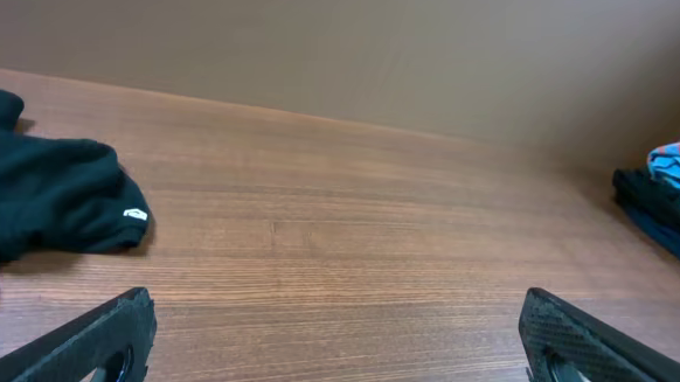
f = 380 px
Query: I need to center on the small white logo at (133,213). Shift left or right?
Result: left
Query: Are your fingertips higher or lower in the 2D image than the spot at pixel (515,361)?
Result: higher
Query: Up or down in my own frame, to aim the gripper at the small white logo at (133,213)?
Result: down
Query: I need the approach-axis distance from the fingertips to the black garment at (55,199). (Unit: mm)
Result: 171
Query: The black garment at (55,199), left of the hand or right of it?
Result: left
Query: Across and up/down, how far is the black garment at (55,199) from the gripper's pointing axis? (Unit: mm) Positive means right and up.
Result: (-212, -68)
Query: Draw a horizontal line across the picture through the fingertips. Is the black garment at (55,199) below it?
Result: no
